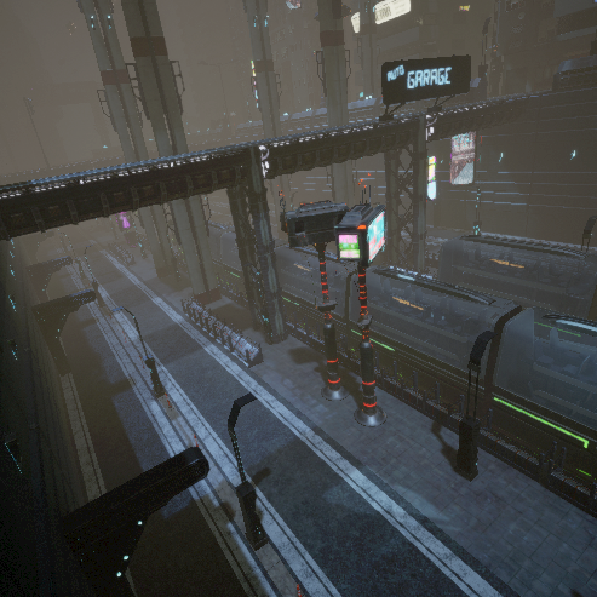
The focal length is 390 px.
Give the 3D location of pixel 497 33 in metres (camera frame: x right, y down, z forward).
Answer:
(21.05, -28.42, 42.82)

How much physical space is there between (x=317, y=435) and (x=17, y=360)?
12.2m

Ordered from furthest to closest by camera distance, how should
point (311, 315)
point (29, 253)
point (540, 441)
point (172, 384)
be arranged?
1. point (29, 253)
2. point (311, 315)
3. point (172, 384)
4. point (540, 441)

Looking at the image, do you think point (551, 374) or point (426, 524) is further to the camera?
point (551, 374)

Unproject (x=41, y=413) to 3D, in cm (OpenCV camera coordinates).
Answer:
(-833, 372, 1201)

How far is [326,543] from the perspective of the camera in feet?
42.7

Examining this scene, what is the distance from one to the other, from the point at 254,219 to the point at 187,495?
1400cm

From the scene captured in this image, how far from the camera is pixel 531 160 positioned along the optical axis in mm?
34995

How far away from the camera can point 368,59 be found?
47967 mm

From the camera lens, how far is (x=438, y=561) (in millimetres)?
12227

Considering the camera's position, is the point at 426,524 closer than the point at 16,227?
Yes

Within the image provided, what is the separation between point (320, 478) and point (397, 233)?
2279 cm

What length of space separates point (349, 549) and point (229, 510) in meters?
4.52

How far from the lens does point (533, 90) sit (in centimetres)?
4224

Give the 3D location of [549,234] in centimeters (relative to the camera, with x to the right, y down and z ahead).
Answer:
(2203, -572, 3595)

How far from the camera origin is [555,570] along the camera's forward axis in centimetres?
1176

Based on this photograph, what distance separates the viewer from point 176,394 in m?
21.3

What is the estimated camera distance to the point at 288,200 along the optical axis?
4655 cm

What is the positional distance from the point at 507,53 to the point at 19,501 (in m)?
54.8

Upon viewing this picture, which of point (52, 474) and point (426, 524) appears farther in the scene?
point (426, 524)

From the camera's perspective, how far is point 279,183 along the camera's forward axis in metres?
45.1

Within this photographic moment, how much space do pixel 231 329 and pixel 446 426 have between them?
1413 cm

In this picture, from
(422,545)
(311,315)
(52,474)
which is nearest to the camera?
(52,474)
